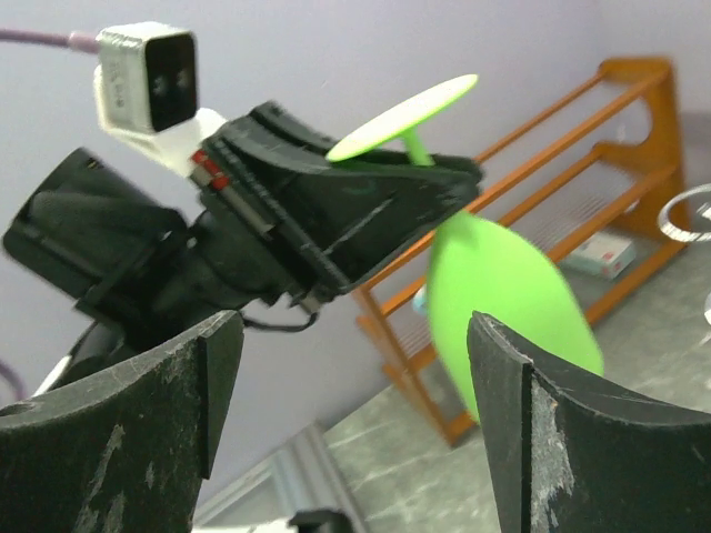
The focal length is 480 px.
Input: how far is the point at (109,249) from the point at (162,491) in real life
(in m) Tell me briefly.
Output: The real-world distance between the point at (162,491) and the point at (109,249) is approximately 0.208 m.
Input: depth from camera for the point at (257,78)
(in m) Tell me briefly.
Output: The z-distance from the camera to the point at (257,78) is 0.584 m.
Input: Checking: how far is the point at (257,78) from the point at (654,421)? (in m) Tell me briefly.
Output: The distance separating the point at (257,78) and the point at (654,421) is roughly 0.600 m.
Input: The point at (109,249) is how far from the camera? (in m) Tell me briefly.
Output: In camera coordinates, the point at (109,249) has a depth of 0.270 m.
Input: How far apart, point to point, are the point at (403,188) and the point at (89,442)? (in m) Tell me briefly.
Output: The distance of the point at (403,188) from the point at (89,442) is about 0.177 m.
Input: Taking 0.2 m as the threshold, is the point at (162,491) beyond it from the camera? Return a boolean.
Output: false
